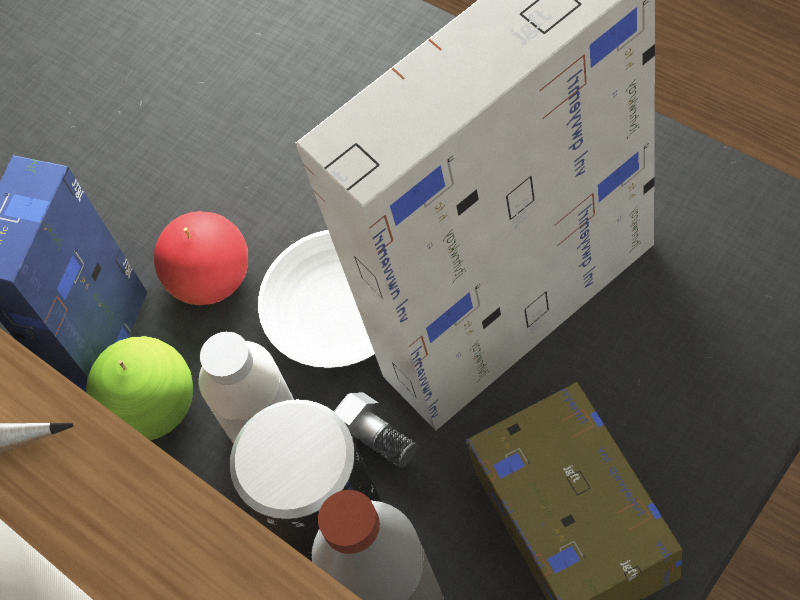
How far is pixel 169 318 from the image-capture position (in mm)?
1042

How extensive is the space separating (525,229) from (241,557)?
12.20 inches

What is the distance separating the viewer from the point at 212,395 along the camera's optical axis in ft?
3.005

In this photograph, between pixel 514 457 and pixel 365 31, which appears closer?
pixel 514 457

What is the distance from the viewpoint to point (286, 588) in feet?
2.038

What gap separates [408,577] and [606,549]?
0.133 meters

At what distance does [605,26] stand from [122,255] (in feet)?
1.295

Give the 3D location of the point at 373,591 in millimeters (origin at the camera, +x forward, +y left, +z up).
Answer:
(784, 14, -154)

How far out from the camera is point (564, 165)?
84.1 cm

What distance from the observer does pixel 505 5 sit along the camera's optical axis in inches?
30.26

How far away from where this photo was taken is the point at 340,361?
989 millimetres

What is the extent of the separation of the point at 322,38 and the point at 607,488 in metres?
0.447

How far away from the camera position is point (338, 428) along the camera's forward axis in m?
0.862

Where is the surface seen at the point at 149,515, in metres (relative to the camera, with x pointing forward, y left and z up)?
(0.646, 0.109, -0.094)

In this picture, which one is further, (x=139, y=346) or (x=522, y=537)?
(x=139, y=346)

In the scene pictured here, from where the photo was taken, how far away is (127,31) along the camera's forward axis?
3.840 ft

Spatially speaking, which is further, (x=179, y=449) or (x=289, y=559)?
(x=179, y=449)
